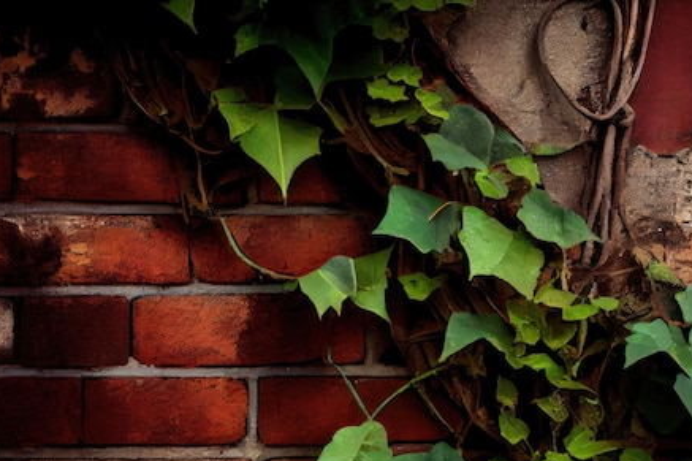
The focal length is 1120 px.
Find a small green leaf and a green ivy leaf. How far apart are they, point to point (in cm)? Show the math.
Small green leaf: at (499, 251), depth ≈ 93.7 cm
Green ivy leaf: at (352, 458), depth ≈ 92.9 cm
Offset across the image ≈ 21.2 cm
Depth offset = 93.7 − 92.9 = 0.8 cm
Straight-line distance = √(offset across the image² + depth offset²) = √(21.2² + 0.8²) = 21.2 cm
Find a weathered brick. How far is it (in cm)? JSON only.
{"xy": [64, 249], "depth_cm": 97.6}
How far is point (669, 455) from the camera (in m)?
0.999
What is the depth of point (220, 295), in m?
0.985
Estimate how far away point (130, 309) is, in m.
0.982
